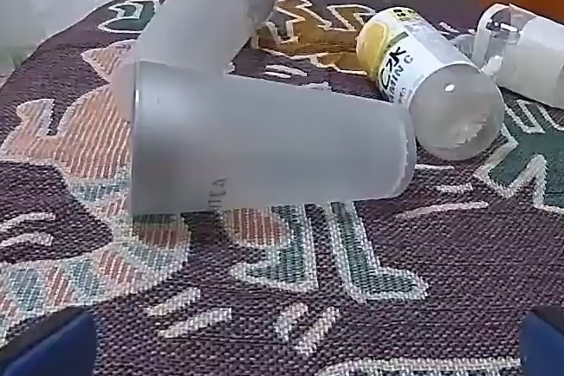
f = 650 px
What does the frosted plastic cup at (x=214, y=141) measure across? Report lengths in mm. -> about 65 mm
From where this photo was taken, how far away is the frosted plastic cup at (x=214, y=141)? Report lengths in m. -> about 0.306 m
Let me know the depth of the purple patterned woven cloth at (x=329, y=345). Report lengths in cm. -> about 27.7 cm
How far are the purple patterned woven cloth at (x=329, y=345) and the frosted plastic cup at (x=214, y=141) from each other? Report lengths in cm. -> about 10.9 cm
